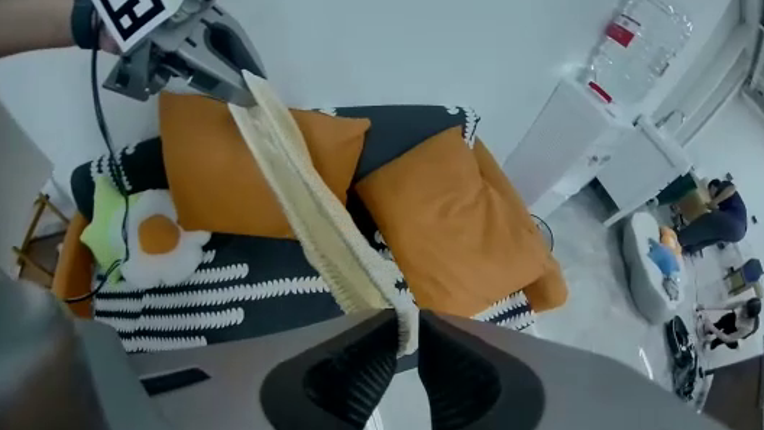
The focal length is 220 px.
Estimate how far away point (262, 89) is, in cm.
20.3
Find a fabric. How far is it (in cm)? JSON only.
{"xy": [463, 246], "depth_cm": 56.1}
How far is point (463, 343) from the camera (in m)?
0.069
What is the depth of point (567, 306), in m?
1.107
